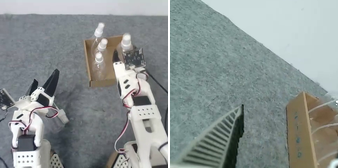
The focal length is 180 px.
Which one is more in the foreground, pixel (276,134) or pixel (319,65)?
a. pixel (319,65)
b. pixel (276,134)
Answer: b
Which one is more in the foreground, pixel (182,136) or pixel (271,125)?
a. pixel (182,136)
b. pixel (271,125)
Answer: a
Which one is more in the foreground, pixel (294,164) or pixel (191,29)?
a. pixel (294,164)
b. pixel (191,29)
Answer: a
